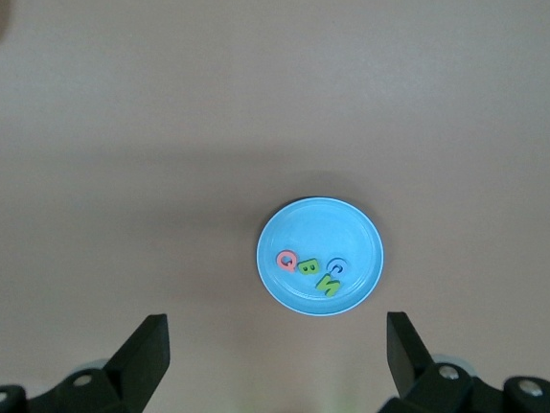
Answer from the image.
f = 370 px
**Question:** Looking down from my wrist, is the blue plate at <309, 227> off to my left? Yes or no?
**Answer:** No

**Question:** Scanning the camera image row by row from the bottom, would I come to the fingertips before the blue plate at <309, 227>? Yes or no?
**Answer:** Yes

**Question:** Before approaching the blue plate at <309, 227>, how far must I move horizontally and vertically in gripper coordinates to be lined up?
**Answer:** Right by 2.7 centimeters, down by 5.8 centimeters

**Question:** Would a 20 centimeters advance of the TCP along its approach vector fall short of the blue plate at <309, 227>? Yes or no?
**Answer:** Yes

